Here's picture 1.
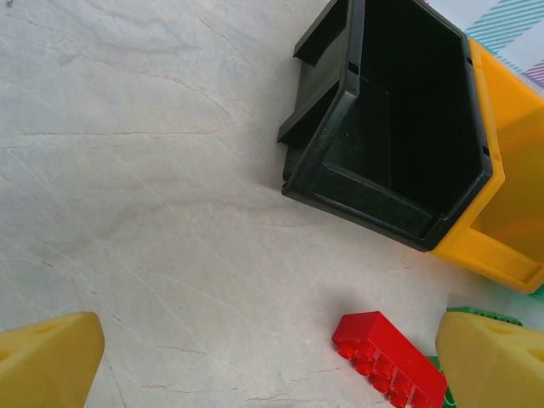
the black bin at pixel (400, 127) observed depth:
294 mm.
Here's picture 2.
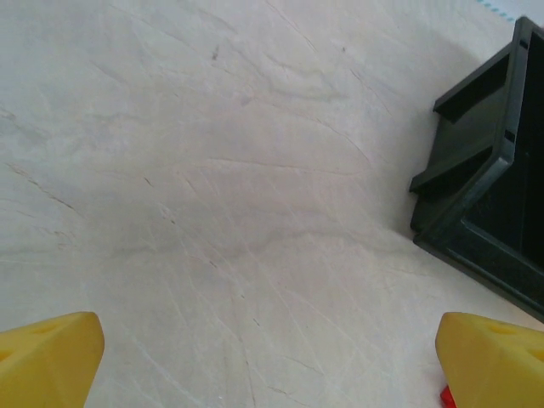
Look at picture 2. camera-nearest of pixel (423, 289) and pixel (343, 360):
Pixel (343, 360).
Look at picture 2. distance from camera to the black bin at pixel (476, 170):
193 mm.
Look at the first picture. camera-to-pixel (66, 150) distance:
168 mm.
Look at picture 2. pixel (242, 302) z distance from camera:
182 mm.
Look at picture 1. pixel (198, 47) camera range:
234 mm.
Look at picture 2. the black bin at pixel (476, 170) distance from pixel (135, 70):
215 mm.
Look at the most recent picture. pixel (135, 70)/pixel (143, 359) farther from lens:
Pixel (135, 70).
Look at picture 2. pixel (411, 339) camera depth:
208 mm.
